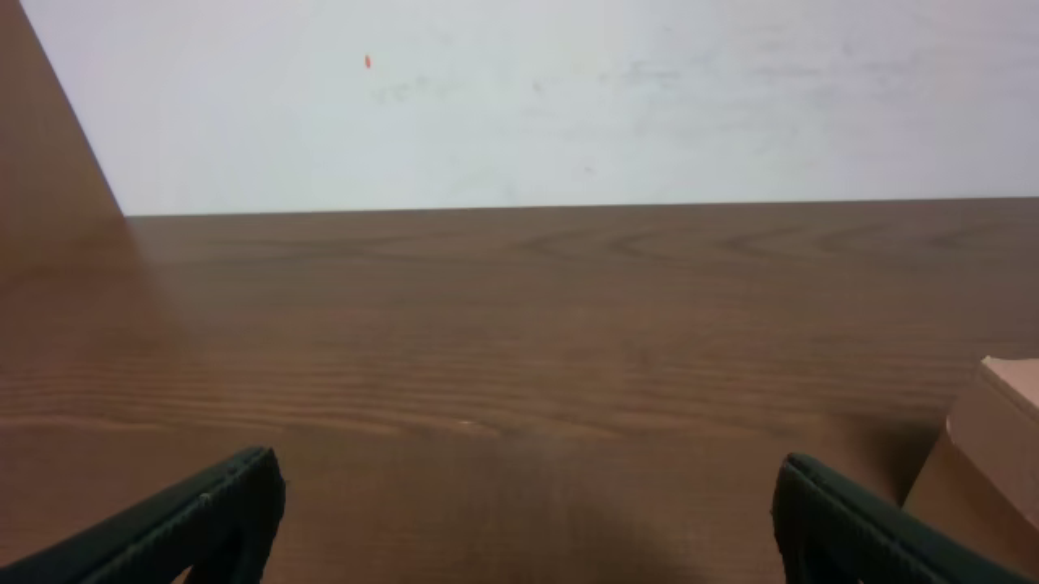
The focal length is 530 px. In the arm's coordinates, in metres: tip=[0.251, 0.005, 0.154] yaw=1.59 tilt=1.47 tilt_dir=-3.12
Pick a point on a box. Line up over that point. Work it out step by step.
Box: at (971, 500)
Going straight down, the gripper lands: below the picture
Gap right in the picture ≈ 0.186 m
Gap up in the picture ≈ 0.080 m
Picture right, in the arm's axes = (cos(yaw), sin(yaw)) = (cos(1.59), sin(1.59)) = (-0.019, 1.000)
Picture up, in the arm's axes = (-sin(yaw), cos(yaw)) = (-1.000, -0.019)
Move = gap right * picture right + gap up * picture up = 0.186 * (-0.019, 1.000) + 0.080 * (-1.000, -0.019) = (-0.084, 0.184) m
Target = tip + move = (0.251, 0.005) + (-0.084, 0.184) = (0.167, 0.189) m
Length of the move = sqrt((-0.084)^2 + 0.184^2) = 0.202 m
Already lined up (within 0.02 m)? 0.202 >= 0.02, so no
